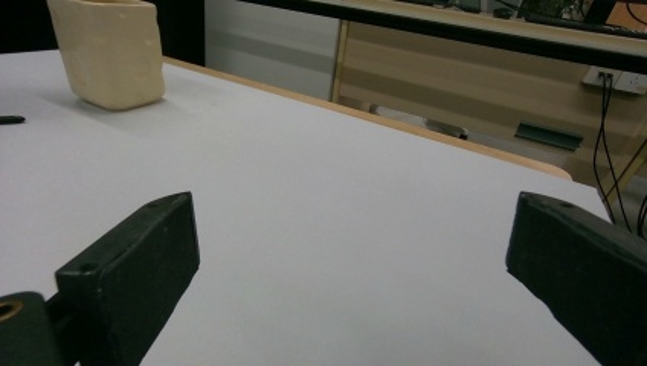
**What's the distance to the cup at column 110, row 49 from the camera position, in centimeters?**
roughly 33.7 cm

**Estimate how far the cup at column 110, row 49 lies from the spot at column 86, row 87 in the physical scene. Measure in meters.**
roughly 0.060 m

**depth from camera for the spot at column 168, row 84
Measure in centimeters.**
roughly 48.0 cm

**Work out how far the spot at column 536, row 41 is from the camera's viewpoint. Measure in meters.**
roughly 0.900 m

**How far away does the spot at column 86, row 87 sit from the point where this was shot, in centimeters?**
roughly 36.4 cm

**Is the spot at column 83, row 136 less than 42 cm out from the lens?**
yep

